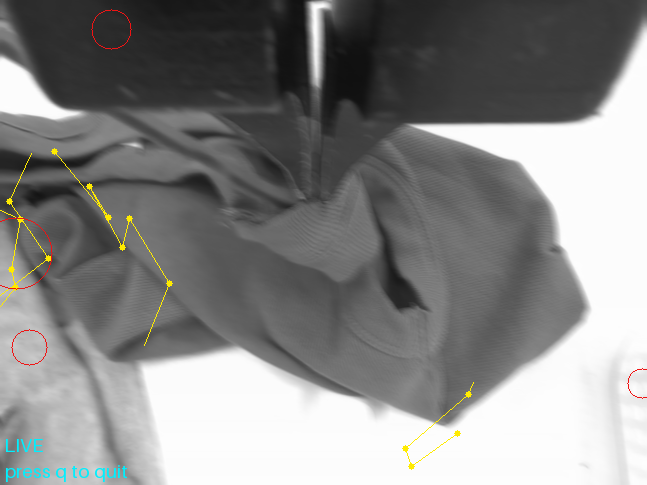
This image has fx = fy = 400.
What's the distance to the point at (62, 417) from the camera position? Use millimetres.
226
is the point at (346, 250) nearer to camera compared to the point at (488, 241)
Yes
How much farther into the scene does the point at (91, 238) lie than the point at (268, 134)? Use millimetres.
140
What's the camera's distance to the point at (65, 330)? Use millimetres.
237
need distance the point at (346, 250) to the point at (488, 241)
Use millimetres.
92
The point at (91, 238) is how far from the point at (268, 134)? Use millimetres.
186
